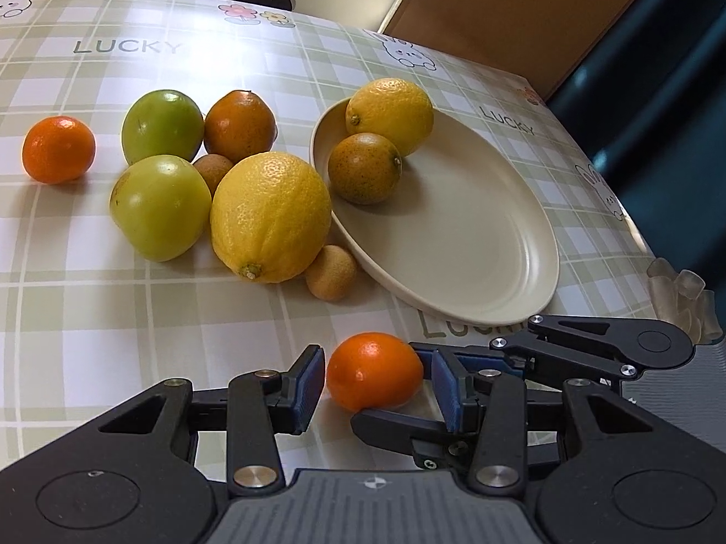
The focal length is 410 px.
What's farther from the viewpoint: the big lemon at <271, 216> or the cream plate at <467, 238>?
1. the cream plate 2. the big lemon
1
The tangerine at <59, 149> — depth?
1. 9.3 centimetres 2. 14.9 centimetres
2
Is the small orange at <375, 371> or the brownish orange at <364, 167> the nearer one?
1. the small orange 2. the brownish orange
1
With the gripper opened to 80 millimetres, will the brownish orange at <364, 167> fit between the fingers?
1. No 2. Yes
2
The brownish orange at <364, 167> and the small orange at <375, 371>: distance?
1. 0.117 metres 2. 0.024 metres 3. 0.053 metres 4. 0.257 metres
1
